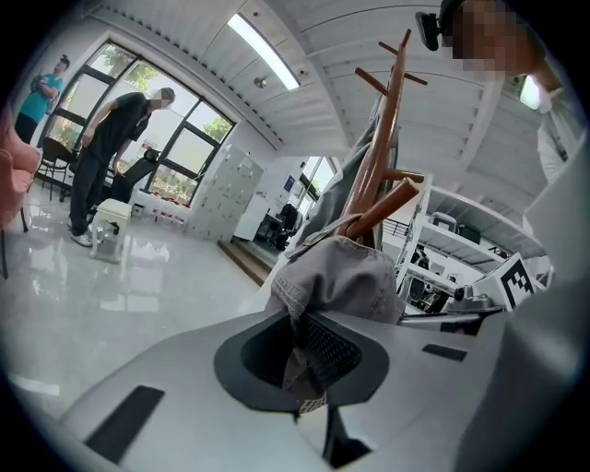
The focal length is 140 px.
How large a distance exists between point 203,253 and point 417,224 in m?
2.733

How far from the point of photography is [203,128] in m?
2.121

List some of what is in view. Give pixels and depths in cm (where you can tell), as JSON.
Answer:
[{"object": "person", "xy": [109, 156]}, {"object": "cap", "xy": [336, 276]}, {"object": "rack peg", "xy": [384, 207], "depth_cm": 12.3}]

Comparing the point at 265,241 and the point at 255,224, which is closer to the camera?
the point at 255,224

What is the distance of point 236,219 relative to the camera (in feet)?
9.144

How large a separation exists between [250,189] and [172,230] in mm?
1698

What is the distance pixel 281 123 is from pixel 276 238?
3054 millimetres

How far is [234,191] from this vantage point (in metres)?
2.531

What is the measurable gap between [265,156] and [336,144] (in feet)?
5.687

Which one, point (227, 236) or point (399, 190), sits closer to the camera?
point (399, 190)

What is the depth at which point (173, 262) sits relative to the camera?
4.200 feet

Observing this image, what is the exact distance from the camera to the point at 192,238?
217.8 cm

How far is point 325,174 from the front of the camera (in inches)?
218.11

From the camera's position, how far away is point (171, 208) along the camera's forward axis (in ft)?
6.308

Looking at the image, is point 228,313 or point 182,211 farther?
point 182,211

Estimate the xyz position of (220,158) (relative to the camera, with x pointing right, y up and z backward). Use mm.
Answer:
(-1391, 1468, -2232)

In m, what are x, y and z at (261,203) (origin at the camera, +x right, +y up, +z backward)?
(-0.776, 0.761, -3.124)

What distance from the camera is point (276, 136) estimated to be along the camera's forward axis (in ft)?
10.036
